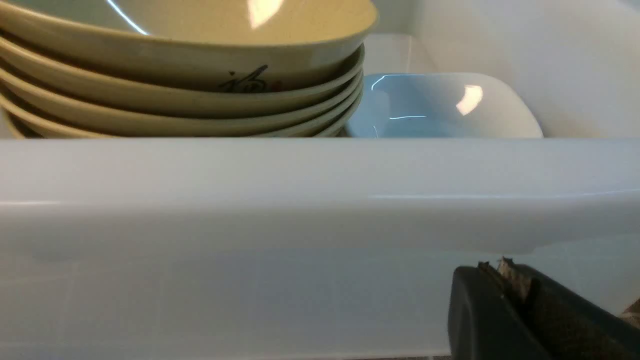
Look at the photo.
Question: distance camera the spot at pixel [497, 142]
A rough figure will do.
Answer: Approximately 136 millimetres

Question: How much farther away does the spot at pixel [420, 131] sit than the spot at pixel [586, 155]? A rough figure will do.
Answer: Approximately 188 millimetres

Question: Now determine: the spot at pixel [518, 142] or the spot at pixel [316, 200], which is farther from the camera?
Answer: The spot at pixel [518, 142]

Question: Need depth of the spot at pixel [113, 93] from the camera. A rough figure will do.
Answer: Approximately 196 millimetres

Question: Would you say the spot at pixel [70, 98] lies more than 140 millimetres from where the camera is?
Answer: Yes

